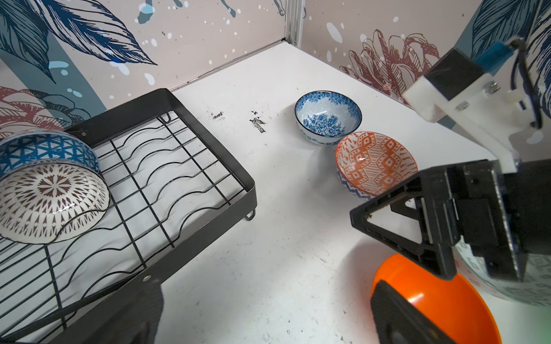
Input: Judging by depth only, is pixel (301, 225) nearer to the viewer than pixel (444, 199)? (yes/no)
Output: no
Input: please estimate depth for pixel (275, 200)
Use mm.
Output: Approximately 350 millimeters.
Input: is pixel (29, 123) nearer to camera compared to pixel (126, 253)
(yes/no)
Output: no
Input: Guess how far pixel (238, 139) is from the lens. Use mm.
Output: Approximately 424 millimeters.
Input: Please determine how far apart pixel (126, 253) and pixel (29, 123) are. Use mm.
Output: About 360 millimeters apart.
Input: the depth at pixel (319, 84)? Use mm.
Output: 535 millimeters.
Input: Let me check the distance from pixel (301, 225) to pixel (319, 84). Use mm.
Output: Around 353 millimeters.
